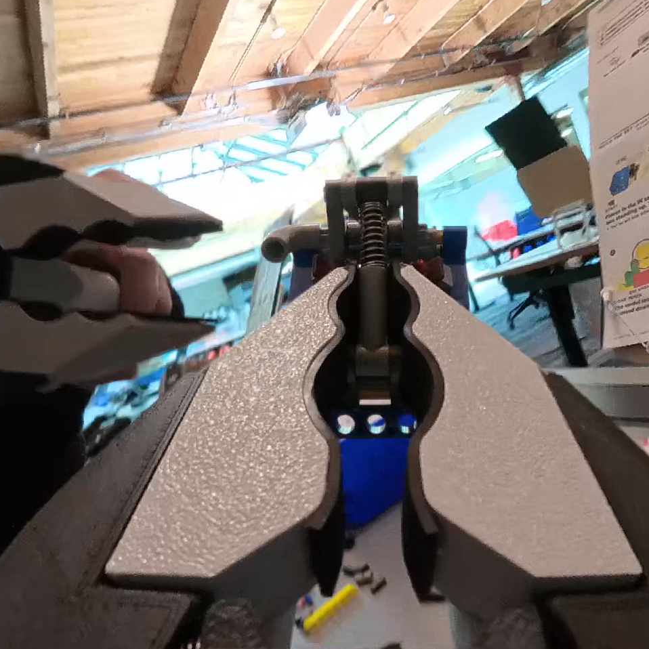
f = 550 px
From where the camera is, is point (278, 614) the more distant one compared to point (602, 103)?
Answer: No.
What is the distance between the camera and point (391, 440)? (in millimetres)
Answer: Approx. 631 millimeters.
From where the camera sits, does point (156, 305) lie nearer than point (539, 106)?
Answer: Yes.
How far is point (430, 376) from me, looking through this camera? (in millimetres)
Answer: Approx. 94 millimeters.
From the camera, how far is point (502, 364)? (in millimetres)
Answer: Approx. 94 millimeters.
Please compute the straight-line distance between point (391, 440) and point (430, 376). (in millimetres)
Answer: Approx. 554 millimeters.
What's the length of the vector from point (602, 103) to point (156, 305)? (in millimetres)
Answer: Approx. 554 millimeters.
